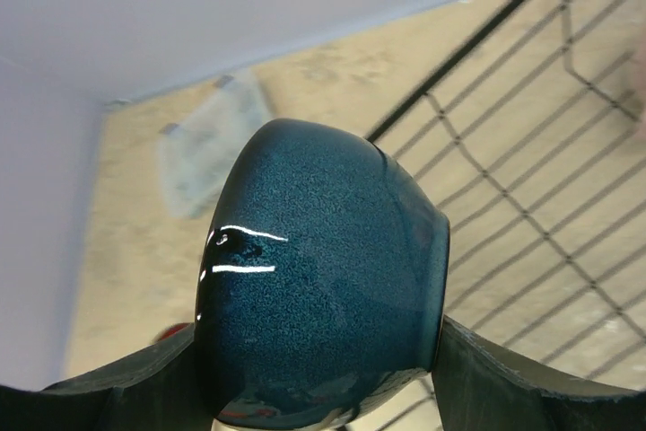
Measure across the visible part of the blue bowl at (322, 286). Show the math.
Actual size: about 7.0 cm
Edge pixels: (201, 267), (444, 292)
Size in pixels = sqrt((444 - 201)^2 + (292 - 267)^2) = 244 px
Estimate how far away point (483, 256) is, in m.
0.379
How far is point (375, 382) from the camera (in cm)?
10.9
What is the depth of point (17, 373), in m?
0.639
